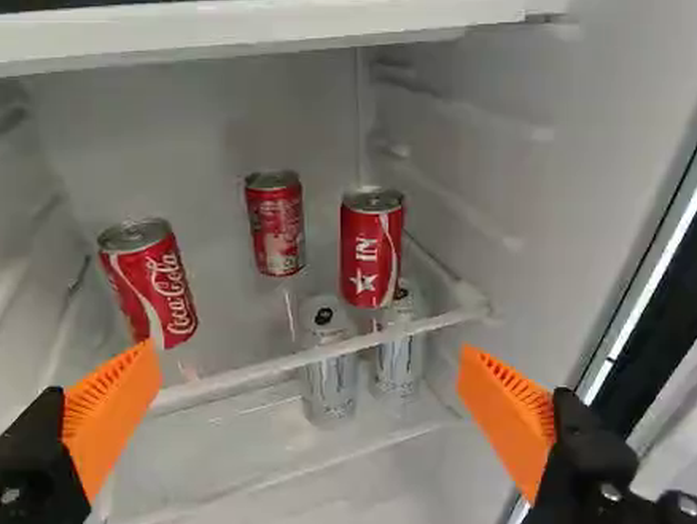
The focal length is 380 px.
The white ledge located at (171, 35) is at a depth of 16 centimetres.
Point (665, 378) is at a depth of 25 centimetres.
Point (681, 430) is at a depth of 18 centimetres.
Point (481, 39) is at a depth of 31 centimetres.
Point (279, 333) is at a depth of 60 centimetres.
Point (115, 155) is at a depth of 41 centimetres.
